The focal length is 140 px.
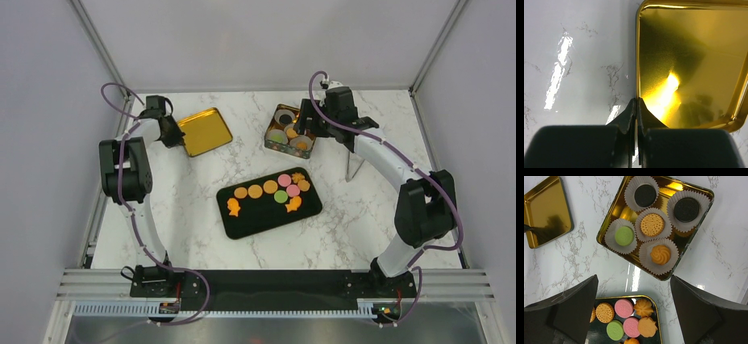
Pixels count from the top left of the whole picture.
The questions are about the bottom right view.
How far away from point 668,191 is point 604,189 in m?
0.167

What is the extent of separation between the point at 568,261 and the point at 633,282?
0.661 feet

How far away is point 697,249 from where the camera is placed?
271 millimetres

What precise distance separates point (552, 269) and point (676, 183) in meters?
0.398

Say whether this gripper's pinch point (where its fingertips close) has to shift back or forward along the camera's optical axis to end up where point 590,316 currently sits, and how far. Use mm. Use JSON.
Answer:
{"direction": "back", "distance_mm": 25}

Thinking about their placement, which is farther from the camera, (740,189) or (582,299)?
(740,189)

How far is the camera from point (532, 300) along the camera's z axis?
0.434 meters

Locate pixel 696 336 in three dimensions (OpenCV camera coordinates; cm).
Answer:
(4.0, 5.0, 8.8)

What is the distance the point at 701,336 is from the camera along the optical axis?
8.2cm

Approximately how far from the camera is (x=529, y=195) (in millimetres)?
430

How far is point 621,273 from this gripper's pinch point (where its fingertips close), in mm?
182

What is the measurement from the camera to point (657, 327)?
0.286 meters

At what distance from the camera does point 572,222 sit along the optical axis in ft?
1.241

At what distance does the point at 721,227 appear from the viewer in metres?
0.256

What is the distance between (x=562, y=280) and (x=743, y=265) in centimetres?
43.5

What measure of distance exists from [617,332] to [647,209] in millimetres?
282

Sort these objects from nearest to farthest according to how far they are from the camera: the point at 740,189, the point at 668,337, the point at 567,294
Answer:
1. the point at 567,294
2. the point at 740,189
3. the point at 668,337

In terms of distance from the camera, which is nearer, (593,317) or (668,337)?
(668,337)

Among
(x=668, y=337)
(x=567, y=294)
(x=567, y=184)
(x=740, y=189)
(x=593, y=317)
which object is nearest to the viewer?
(x=567, y=294)

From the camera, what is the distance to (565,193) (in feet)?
1.268

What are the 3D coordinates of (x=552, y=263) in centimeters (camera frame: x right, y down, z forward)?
(-24.7, 1.1, 40.5)

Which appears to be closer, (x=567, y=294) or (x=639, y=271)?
(x=567, y=294)

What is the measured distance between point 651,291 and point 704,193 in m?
0.212

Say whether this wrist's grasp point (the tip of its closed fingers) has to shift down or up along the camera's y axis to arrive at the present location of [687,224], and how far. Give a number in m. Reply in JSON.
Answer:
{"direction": "up", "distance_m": 0.089}

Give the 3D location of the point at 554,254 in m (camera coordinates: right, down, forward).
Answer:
(-0.242, -0.017, 0.403)

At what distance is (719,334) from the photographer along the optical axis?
0.065 m

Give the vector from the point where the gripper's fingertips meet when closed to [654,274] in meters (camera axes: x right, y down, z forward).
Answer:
(0.038, 0.007, 0.113)
